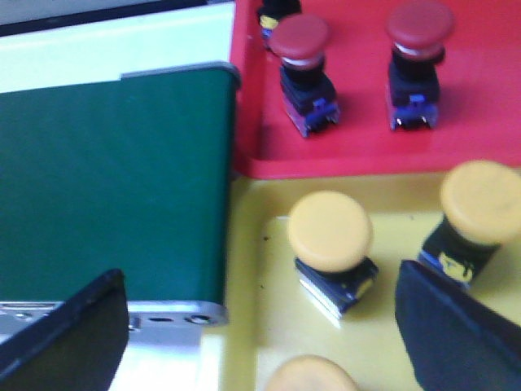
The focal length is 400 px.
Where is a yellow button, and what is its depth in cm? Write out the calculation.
Location: (330, 228)
Edges: (287, 231), (371, 231)
Size in the image = 371 - 287 = 84 px
True size ≈ 3.7 cm
Depth = focal length × true size / size in the image = 400 × 3.7 / 84 = 17.6 cm
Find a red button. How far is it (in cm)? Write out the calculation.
Location: (301, 36)
Edges: (271, 36), (328, 36)
Size in the image = 328 - 271 = 57 px
True size ≈ 3.5 cm
Depth = focal length × true size / size in the image = 400 × 3.5 / 57 = 24.6 cm
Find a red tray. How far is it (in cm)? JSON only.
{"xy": [480, 72], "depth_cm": 30.5}
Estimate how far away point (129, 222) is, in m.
0.209
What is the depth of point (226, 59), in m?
0.374
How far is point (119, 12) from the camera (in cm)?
44.5
